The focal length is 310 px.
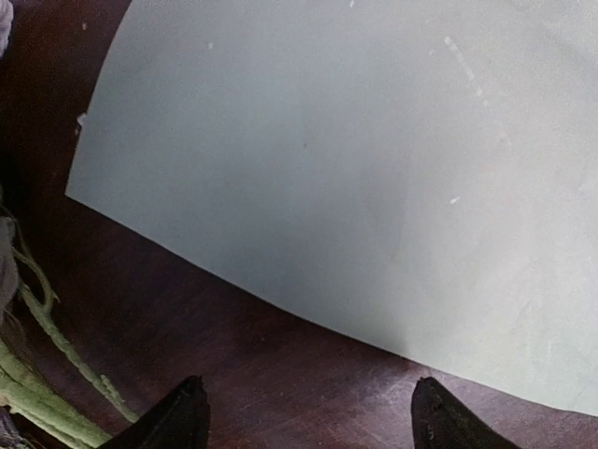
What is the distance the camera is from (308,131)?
0.093m

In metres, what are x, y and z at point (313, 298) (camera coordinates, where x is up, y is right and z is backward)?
(-0.021, 0.002, -0.101)

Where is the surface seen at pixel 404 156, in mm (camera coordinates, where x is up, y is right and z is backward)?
(23, 30, -90)

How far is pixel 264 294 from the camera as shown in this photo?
10.3 cm

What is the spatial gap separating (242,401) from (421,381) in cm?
7.0

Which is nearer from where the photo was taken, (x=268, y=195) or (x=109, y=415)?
(x=268, y=195)

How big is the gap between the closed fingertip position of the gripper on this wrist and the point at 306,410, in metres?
0.023

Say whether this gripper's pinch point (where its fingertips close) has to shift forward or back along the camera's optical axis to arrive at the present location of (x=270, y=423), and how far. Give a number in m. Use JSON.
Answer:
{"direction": "forward", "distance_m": 0.020}

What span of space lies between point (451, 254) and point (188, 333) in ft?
0.323

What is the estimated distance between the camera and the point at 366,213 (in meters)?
0.095

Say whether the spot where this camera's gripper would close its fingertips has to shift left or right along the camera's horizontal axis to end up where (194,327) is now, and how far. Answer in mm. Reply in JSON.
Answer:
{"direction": "left", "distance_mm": 43}

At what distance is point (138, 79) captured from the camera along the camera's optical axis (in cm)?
9.7

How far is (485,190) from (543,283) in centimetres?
4.2

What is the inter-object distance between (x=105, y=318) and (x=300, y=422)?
95mm

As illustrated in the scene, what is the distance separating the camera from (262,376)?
0.358 ft

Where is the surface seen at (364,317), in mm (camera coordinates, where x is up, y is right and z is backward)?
(-28, 19, -100)

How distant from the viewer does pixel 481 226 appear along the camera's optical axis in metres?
0.090

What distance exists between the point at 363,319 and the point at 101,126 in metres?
0.123

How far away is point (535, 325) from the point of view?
9.3cm

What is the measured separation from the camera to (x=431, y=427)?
7.6cm

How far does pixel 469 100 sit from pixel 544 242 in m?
0.055

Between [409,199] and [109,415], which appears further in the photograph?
[109,415]

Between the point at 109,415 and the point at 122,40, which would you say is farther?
the point at 109,415

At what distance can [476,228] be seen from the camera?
91 millimetres

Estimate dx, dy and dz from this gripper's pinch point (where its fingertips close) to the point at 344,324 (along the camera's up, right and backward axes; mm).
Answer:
(23, 11, -9)
